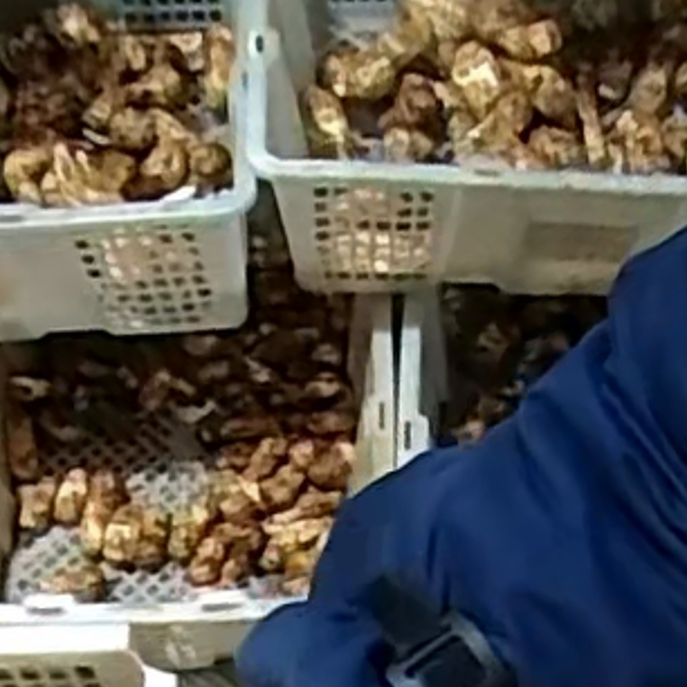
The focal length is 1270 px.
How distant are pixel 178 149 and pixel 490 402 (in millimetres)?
344

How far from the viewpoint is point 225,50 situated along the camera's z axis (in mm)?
1090

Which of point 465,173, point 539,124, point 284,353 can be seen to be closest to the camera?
point 465,173

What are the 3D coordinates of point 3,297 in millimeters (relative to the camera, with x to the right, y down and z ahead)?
(-240, -31, 925)

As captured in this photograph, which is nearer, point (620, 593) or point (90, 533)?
point (620, 593)

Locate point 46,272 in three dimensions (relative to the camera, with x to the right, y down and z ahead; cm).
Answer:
(-20.5, -4.8, 90.0)

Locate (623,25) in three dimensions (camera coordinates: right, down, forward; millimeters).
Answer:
(232, -262, 1064)

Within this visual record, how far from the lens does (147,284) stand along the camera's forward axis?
3.034ft

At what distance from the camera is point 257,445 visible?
107.5 cm

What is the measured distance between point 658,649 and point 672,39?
743 millimetres

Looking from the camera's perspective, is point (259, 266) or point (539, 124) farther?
point (259, 266)

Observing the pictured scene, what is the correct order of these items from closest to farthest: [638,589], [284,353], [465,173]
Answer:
[638,589] → [465,173] → [284,353]

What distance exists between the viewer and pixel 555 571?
414 mm

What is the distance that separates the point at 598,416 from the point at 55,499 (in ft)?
2.347

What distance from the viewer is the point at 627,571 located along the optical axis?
41.4cm

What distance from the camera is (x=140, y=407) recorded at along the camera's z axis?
1124 millimetres

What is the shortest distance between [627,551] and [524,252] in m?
0.524

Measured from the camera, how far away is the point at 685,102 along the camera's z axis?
3.391 ft

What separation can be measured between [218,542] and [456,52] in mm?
443

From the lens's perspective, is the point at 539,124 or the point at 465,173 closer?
the point at 465,173

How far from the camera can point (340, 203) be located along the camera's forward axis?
0.881 meters

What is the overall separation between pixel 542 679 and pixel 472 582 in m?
0.040

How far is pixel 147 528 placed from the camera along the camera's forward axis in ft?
3.461
